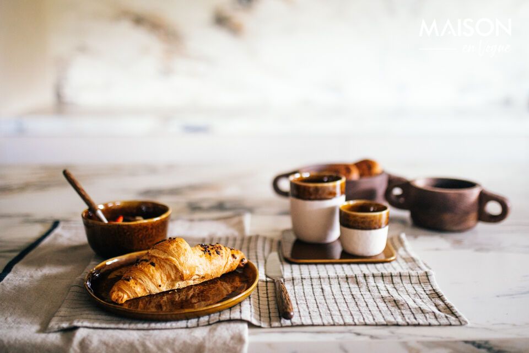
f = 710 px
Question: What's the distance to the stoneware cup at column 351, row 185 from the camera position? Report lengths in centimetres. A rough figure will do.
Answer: 111 cm

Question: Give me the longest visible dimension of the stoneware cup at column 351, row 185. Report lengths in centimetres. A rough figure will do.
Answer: 21 cm

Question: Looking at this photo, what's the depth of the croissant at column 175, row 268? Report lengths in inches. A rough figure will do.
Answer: 32 in

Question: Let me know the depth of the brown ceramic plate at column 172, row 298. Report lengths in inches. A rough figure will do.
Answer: 31 in

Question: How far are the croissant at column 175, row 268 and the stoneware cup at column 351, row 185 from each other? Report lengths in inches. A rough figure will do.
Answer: 15 in

